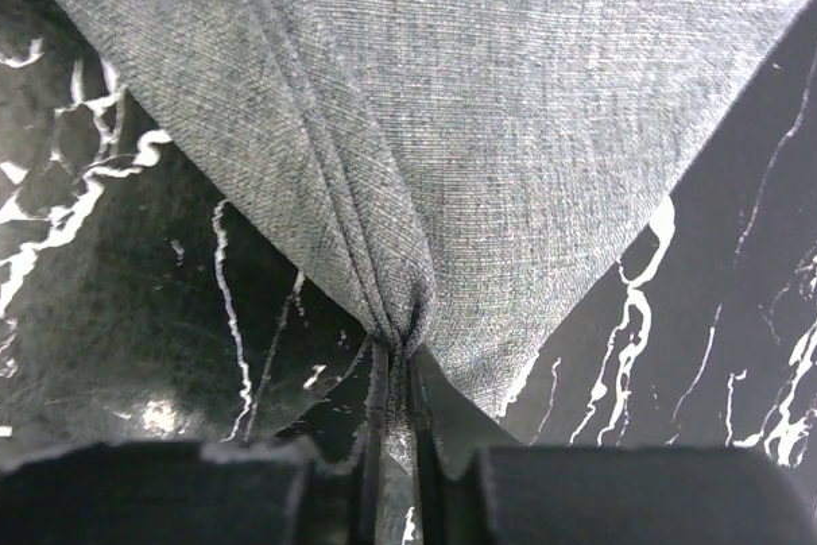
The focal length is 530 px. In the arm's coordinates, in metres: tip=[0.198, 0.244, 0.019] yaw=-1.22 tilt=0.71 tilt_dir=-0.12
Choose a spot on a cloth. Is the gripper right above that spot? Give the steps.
Cloth: pixel (452, 138)
Spot straight below the gripper: (384, 340)
Error right in the picture ≈ 0.014 m
Error up in the picture ≈ 0.059 m
Picture right, in the arm's axes = (cos(yaw), sin(yaw)) = (cos(-1.22), sin(-1.22)) = (0.344, -0.939)
Picture up, in the arm's axes = (-sin(yaw), cos(yaw)) = (0.939, 0.344)
Move = error right × picture right + error up × picture up = 0.014 × (0.344, -0.939) + 0.059 × (0.939, 0.344) = (0.060, 0.007) m
Target = tip + move = (0.198, 0.244) + (0.060, 0.007) = (0.258, 0.251) m
Distance to move = √(0.060² + 0.007²) = 0.060 m
Lined up (within 0.02 m)? 0.060 ≥ 0.02, so no
